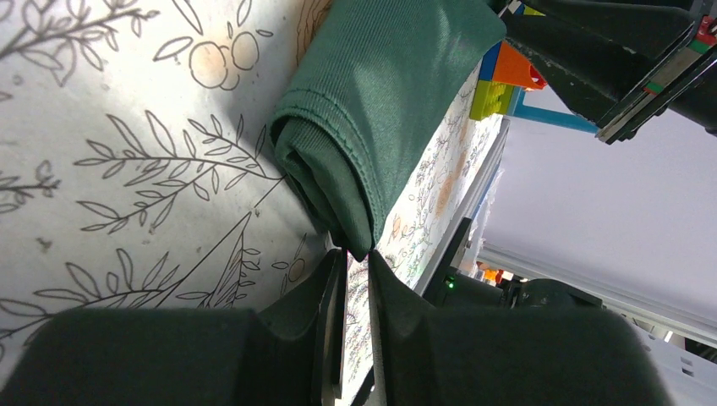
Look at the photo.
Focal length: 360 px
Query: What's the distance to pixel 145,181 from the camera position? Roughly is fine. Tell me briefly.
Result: From where the picture was taken, pixel 145,181 is about 69 millimeters away.
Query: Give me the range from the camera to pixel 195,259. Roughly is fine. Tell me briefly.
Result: In this image, the depth of pixel 195,259 is roughly 86 millimeters.
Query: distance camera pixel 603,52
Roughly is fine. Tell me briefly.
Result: Pixel 603,52 sits 199 millimeters from the camera.
